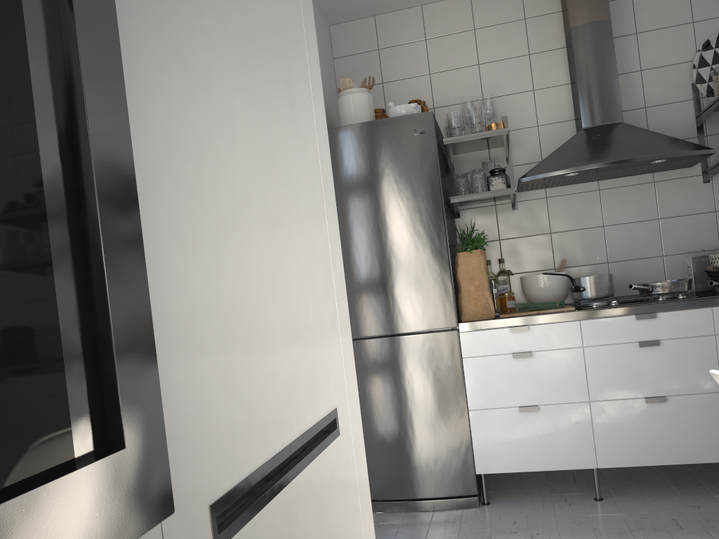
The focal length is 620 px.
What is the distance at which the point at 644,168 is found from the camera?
3.03 metres

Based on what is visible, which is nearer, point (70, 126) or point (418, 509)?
point (70, 126)

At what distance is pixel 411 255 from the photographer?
9.24ft

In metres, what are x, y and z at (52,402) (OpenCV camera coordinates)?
(-0.20, 0.07, 0.40)

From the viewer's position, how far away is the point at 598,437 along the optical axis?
8.78 ft

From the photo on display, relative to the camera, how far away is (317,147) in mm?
1084

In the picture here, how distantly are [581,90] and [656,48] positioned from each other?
0.50 metres

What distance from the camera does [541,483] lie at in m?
3.03

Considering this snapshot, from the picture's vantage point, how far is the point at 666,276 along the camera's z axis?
10.5 feet

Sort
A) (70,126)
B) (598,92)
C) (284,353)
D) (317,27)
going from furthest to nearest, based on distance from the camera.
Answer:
(317,27) > (598,92) > (284,353) > (70,126)

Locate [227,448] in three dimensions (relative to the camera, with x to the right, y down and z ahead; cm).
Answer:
(-13, 16, 63)

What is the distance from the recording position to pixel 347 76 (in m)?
3.56

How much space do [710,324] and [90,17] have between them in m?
2.69

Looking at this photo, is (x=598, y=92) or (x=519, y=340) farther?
(x=598, y=92)

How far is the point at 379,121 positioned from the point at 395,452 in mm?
1515

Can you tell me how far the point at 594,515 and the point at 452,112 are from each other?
1.93 metres

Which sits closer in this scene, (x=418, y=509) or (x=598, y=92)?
(x=418, y=509)

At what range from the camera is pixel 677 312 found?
2.59 meters

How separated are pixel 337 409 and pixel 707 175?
2.86 metres

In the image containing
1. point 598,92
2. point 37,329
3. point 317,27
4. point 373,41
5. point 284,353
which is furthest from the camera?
point 373,41

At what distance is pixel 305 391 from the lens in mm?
878

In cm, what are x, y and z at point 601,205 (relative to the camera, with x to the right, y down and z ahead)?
(127, -46, 326)

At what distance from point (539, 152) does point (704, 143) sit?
802 mm
